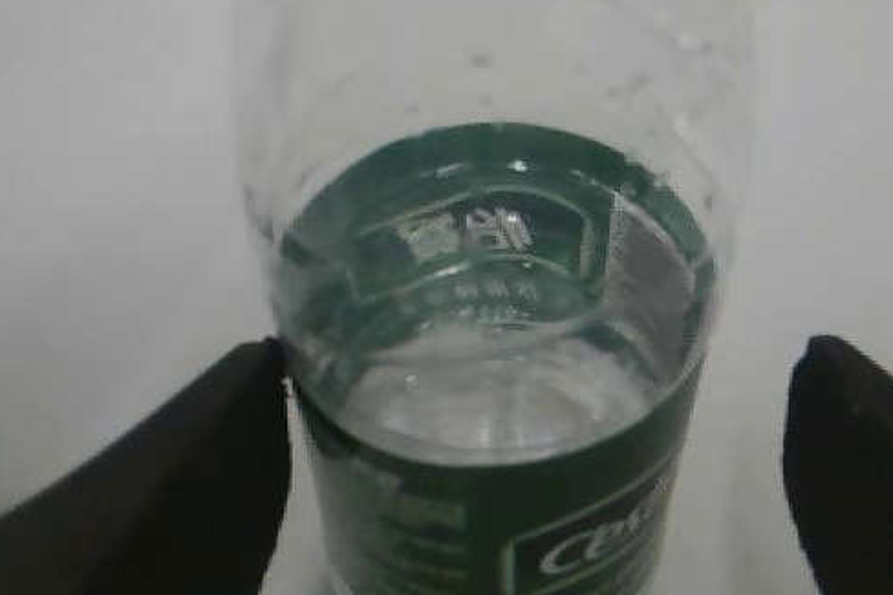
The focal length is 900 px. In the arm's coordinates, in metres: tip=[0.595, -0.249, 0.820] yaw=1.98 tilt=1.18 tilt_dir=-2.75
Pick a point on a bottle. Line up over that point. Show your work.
Bottle: pixel (493, 66)
Where the gripper would land: (512, 561)
Error right in the picture ≈ -0.006 m
Error up in the picture ≈ 0.157 m
Picture right, in the arm's axes = (cos(yaw), sin(yaw)) = (cos(1.98), sin(1.98)) = (-0.398, 0.917)
Picture up, in the arm's axes = (-sin(yaw), cos(yaw)) = (-0.917, -0.398)
Move = error right · picture right + error up · picture up = -0.006 · (-0.398, 0.917) + 0.157 · (-0.917, -0.398) = (-0.142, -0.068) m
New position = tip + move = (0.595, -0.249) + (-0.142, -0.068) = (0.453, -0.317) m
Length of the move = √((-0.142)² + (-0.068)²) = 0.157 m
Lined up before the move (within 0.02 m)? 0.157 ≥ 0.02, so no
